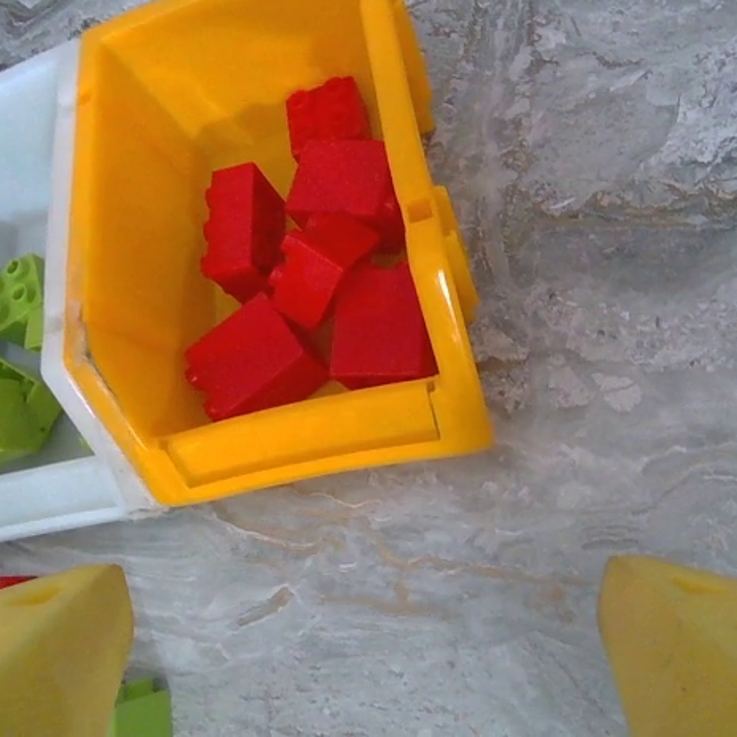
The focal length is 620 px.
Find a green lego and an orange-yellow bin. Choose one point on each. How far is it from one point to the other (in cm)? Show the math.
Green lego: pixel (11, 293), depth ≈ 28.9 cm
Orange-yellow bin: pixel (188, 78), depth ≈ 25.6 cm
Difference across the image ≈ 12.5 cm
Depth difference = 28.9 - 25.6 = 3.3 cm
Straight-line distance = √(difference across the image² + depth difference²) = √(12.5² + 3.3²) = 12.9 cm
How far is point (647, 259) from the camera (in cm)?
22.0
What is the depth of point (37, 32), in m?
0.389
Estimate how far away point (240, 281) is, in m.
0.247
